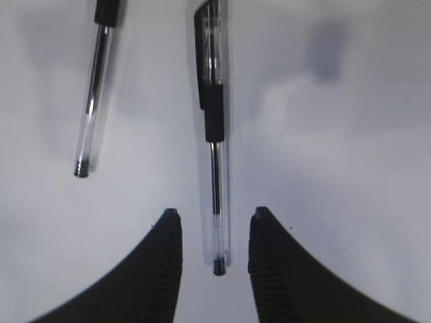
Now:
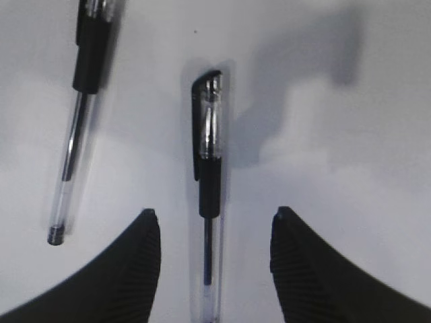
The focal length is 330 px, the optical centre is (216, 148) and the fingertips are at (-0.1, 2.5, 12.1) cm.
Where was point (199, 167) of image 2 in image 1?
[204, 95]
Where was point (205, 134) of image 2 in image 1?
[208, 59]
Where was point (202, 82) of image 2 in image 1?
[203, 7]
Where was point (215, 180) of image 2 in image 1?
[218, 105]
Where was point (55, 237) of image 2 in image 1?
[81, 169]
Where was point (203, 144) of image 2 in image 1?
[206, 67]
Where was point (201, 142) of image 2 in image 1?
[204, 65]
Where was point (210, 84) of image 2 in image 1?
[210, 9]
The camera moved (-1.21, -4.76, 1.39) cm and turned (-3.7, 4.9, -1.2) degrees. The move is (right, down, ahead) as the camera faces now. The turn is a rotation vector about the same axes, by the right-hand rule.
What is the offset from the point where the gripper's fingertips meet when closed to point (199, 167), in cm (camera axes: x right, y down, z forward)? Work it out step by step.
Same point in image 1: (204, 95)
Lens distortion: small
Without the rotation = (204, 95) rotated by (3.7, -4.9, 1.2) degrees = (177, 72)
Parallax in y = 72 - 167 = -95 px
Pixels from centre = 72 - 148 = -76 px
Depth = (focal length * move down - pixels from centre * move ahead) / parallax = (330 * (-4.76) - (-76) * 1.39) / (-95) = (-1570.8 - (-105.64)) / (-95) = -1465.16 / (-95) = 15.4 cm
Right of the camera = (x - centre x) * depth / focal length = (199 - 216) * 15.4 / 330 = -0.8 cm
Down from the camera = (y - centre y) * depth / focal length = (167 - 148) * 15.4 / 330 = 0.9 cm
From the fingertips = (right, down, depth) - fingertips = (-0.8, 0.9, 15.4) - (-0.1, 2.5, 12.1) = (-0.7, -1.6, 3.3) cm
Would closing now pinch that exact spot? no
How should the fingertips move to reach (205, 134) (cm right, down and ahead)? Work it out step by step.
Same point in image 1: (208, 59)
Lens distortion: small
Without the rotation = (208, 59) rotated by (3.7, -4.9, 1.2) degrees = (181, 35)
Parallax in y = 35 - 134 = -99 px
Pixels from centre = 35 - 148 = -113 px
Depth = (focal length * move down - pixels from centre * move ahead) / parallax = (330 * (-4.76) - (-113) * 1.39) / (-99) = (-1570.8 - (-157.07)) / (-99) = -1413.73 / (-99) = 14.3 cm
Right of the camera = (x - centre x) * depth / focal length = (205 - 216) * 14.3 / 330 = -0.5 cm
Down from the camera = (y - centre y) * depth / focal length = (134 - 148) * 14.3 / 330 = -0.6 cm
From the fingertips = (right, down, depth) - fingertips = (-0.5, -0.6, 14.3) - (-0.1, 2.5, 12.1) = (-0.4, -3.1, 2.2) cm
Would closing now pinch that exact spot? no
